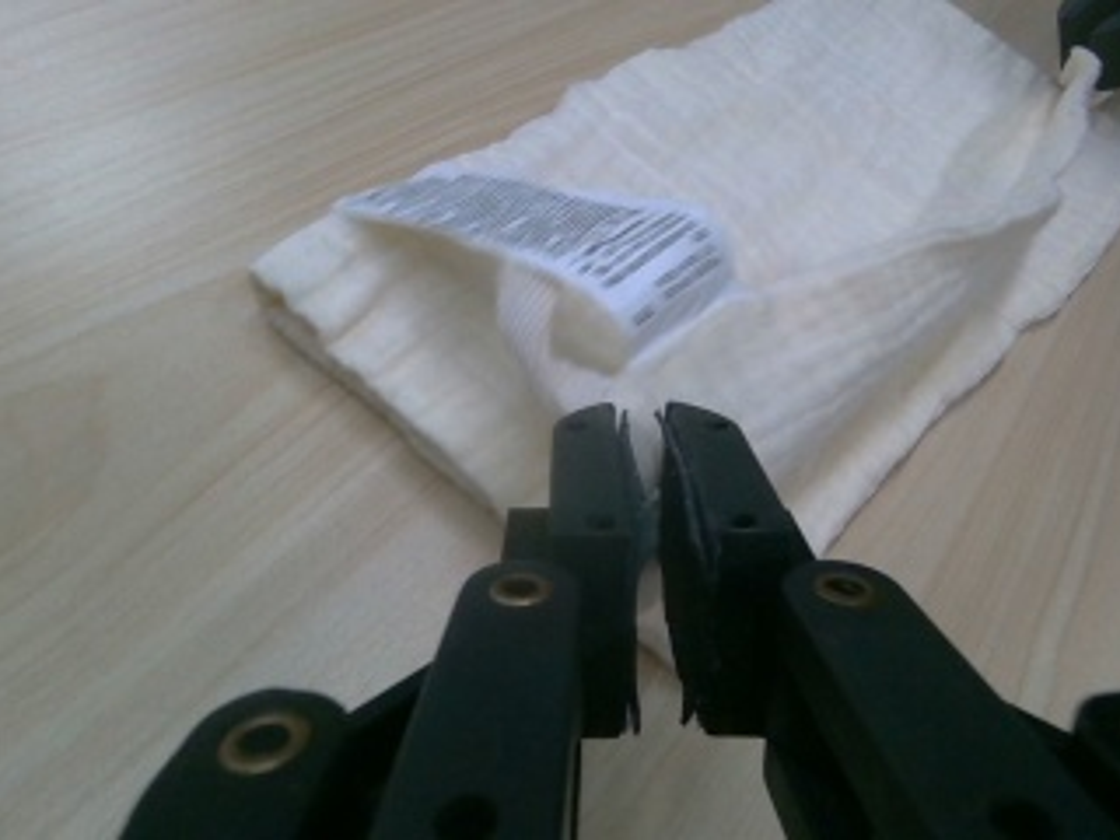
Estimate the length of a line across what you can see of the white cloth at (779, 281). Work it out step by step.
Actual span ≈ 12.6 cm
Endpoints: (579, 85), (926, 426)
Apparent span = √((926 - 579)² + (426 - 85)²) = 487 px
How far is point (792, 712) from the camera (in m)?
0.068
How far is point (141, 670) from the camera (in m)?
0.114
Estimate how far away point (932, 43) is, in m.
0.271
